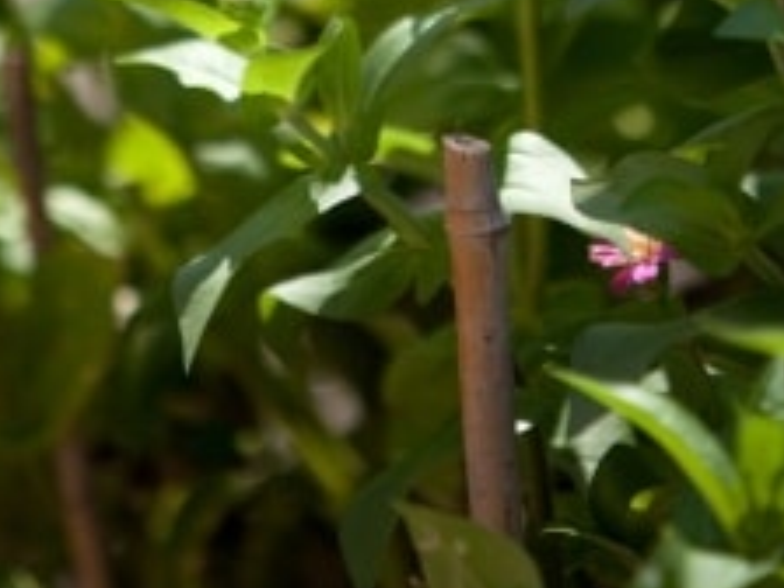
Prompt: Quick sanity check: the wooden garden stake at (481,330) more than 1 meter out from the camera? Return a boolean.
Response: True

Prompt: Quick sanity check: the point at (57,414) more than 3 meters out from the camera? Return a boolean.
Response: False

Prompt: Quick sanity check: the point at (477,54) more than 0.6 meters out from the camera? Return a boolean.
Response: True

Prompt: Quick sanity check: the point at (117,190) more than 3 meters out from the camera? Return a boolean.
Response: False

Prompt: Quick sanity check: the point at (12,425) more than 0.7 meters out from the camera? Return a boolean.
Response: True

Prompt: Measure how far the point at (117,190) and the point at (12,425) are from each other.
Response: 11.1 centimeters.

